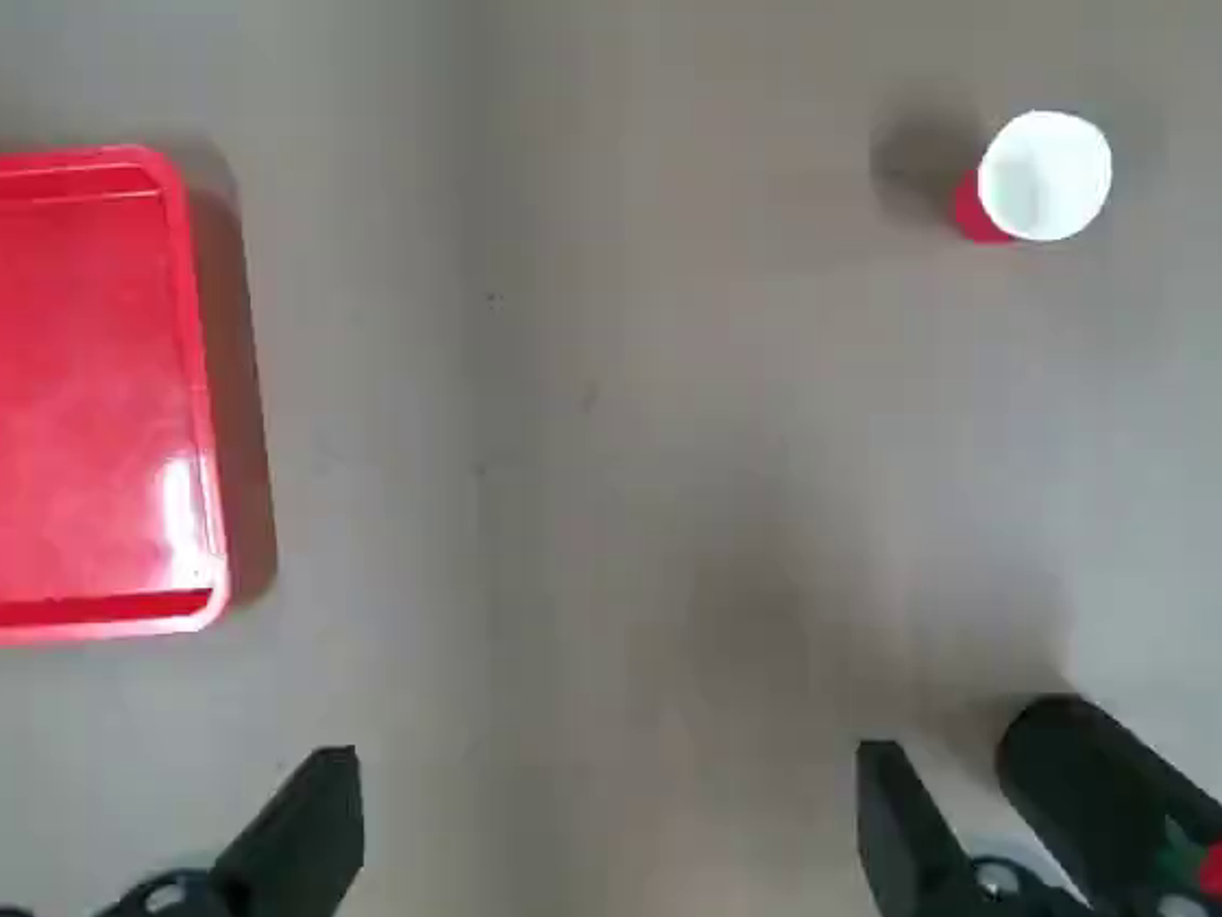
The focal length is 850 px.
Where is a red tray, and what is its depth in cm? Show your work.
Location: (90, 486)
Endpoints: (62, 154), (98, 636)
Size in pixels = sqrt((98 - 62)**2 + (636 - 154)**2) = 483 px
Real size ~ 32.8 cm
Distance from the camera = focal length * real size / size in pixels = 850 * 32.8 / 483 = 57.7 cm
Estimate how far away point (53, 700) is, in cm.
62.1
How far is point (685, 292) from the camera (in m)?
0.581
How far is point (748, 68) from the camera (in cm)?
56.5
